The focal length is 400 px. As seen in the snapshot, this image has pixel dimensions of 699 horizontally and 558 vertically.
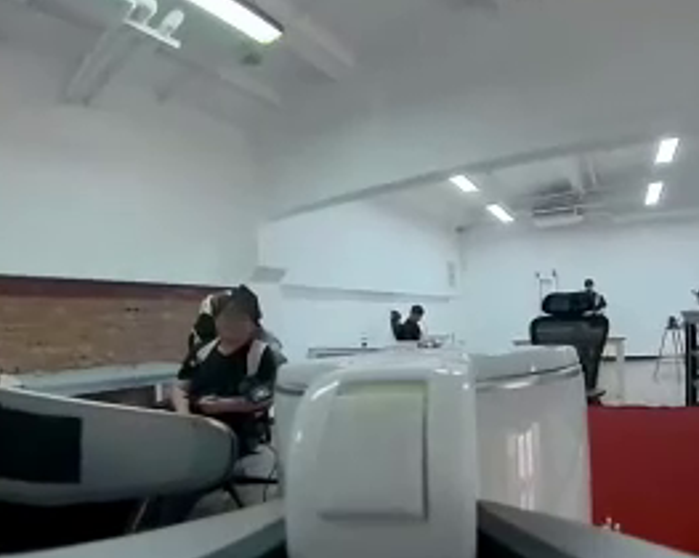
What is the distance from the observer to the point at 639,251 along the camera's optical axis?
15.244 feet

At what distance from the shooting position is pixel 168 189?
319.6cm

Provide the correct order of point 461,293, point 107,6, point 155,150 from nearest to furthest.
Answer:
point 107,6 < point 155,150 < point 461,293

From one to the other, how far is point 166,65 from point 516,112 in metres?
2.609

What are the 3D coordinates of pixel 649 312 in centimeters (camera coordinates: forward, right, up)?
(457.0, 410.5, -41.2)

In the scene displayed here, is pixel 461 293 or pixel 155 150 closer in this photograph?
pixel 155 150

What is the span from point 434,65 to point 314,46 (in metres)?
0.885

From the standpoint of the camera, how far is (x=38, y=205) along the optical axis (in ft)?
7.898

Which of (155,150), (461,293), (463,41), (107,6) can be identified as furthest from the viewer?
(461,293)

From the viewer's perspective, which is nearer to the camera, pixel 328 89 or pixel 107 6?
pixel 107 6

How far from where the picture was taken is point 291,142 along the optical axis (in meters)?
3.607

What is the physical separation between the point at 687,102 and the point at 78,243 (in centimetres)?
406.6

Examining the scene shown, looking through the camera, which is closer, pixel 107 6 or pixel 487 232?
pixel 107 6

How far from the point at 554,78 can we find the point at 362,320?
3570 mm

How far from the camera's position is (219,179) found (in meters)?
3.587

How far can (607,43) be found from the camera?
2.043 m

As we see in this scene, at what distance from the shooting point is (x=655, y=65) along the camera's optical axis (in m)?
1.881

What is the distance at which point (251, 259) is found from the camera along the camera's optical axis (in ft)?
12.515

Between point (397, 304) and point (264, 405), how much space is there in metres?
4.017

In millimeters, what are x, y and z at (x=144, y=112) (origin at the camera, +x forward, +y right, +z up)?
(3043, -1686, 1360)

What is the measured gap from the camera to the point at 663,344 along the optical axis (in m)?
4.391

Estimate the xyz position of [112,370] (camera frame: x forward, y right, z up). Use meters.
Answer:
(2.525, -1.625, -0.600)

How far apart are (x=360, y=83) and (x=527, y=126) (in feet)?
4.766
